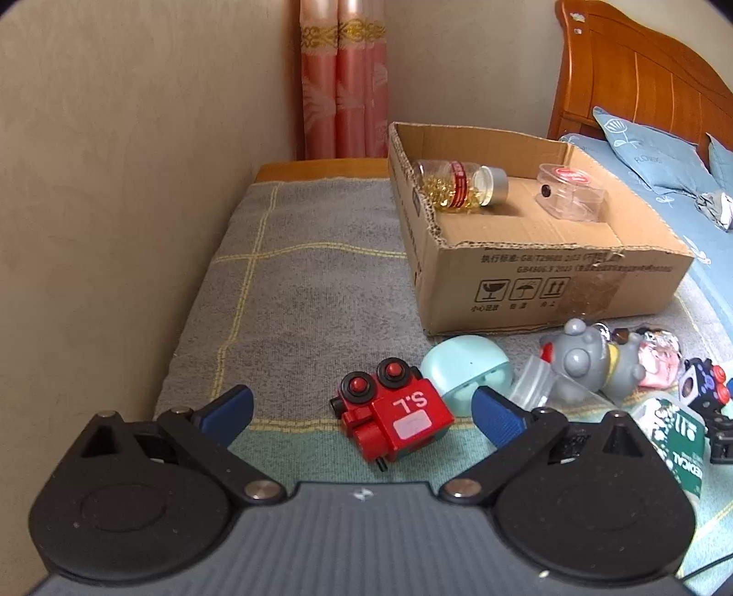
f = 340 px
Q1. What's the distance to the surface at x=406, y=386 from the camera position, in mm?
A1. 178 mm or so.

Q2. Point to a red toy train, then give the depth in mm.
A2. x=395, y=411, 168 mm

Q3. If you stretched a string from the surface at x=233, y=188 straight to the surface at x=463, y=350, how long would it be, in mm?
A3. They're about 317 mm apart.

